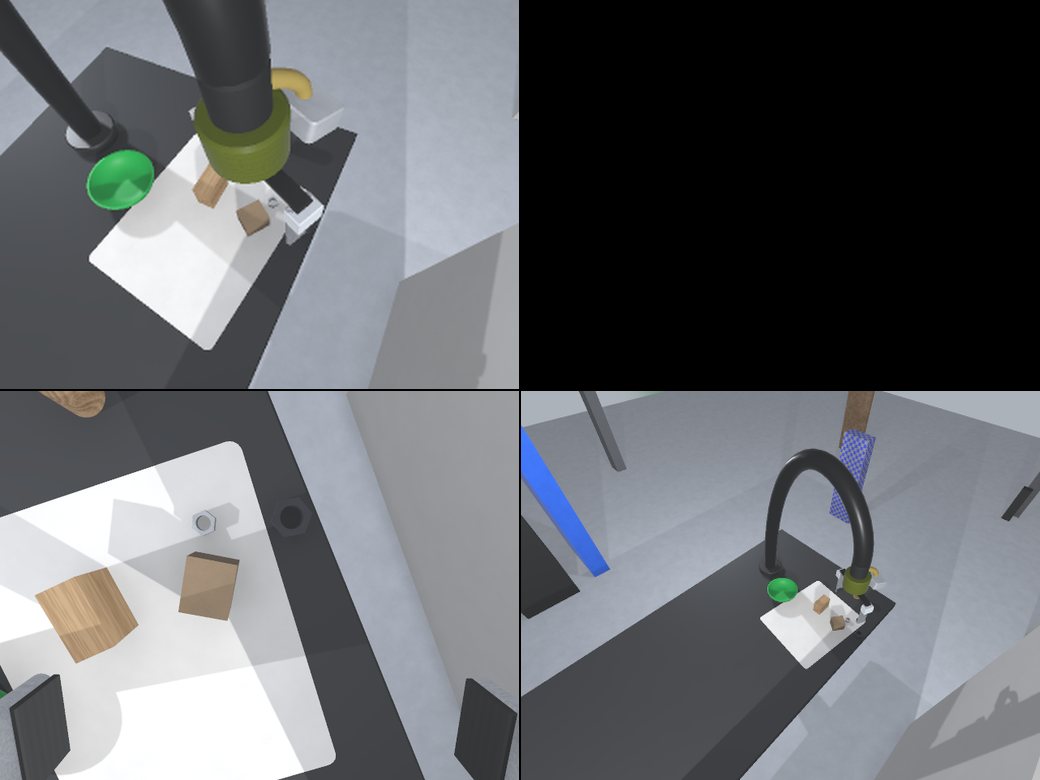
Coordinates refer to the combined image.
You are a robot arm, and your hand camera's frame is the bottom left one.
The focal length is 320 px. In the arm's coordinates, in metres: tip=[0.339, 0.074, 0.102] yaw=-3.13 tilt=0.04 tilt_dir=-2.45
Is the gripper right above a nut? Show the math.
Nut: pixel (196, 522)
Going straight down, the gripper lands at: (256, 591)
Gap right in the picture ~ -0.043 m
Gap up in the picture ~ 0.053 m
Picture right, in the arm's axes = (cos(yaw), sin(yaw)) = (cos(-3.13), sin(-3.13)) = (-1.000, -0.012)
Picture up, in the arm's axes = (-sin(yaw), cos(yaw)) = (0.012, -1.000)
Move = gap right * picture right + gap up * picture up = -0.043 * (-1.000, -0.012) + 0.053 * (0.012, -1.000) = (0.044, -0.052) m
Target = tip + move = (0.339, 0.074) + (0.044, -0.052) = (0.383, 0.022) m
Distance to move = sqrt(0.044**2 + (-0.052)**2) = 0.068 m
Lined up (within 0.02 m)? 0.068 >= 0.02, so no
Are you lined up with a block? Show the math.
Block: pixel (208, 586)
Going straight down, the gripper lands at: (256, 591)
Gap right in the picture ~ -0.032 m
Gap up in the picture ~ 0.011 m
Picture right, in the arm's axes = (cos(yaw), sin(yaw)) = (cos(-3.13), sin(-3.13)) = (-1.000, -0.012)
Picture up, in the arm's axes = (-sin(yaw), cos(yaw)) = (0.012, -1.000)
Move = gap right * picture right + gap up * picture up = -0.032 * (-1.000, -0.012) + 0.011 * (0.012, -1.000) = (0.032, -0.011) m
Target = tip + move = (0.339, 0.074) + (0.032, -0.011) = (0.371, 0.063) m
Distance to move = sqrt(0.032**2 + (-0.011)**2) = 0.034 m
Lined up (within 0.02 m)? 0.034 >= 0.02, so no
